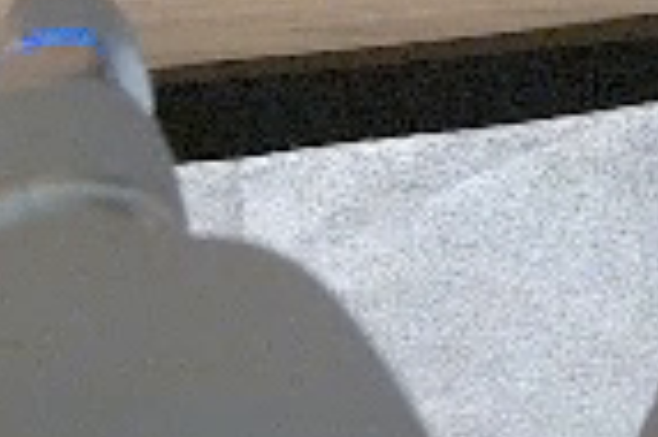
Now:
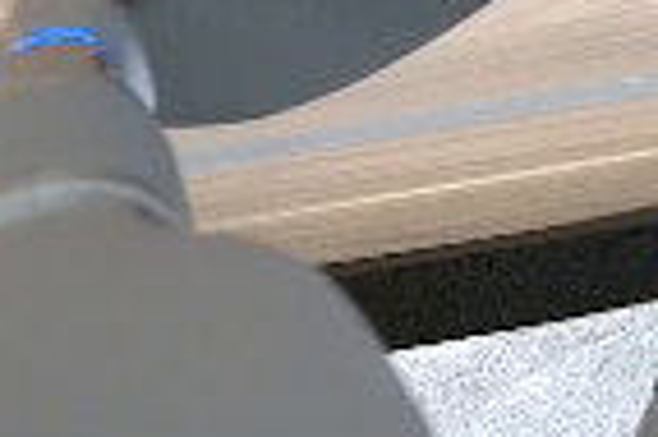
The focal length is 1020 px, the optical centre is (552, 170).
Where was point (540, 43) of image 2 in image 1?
out of view
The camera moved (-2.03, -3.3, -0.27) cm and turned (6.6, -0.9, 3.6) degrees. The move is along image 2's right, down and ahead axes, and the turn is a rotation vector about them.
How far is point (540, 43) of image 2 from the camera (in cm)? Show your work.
Match in image 1: out of view, so can't triangulate
Depth ≈ 32.3 cm
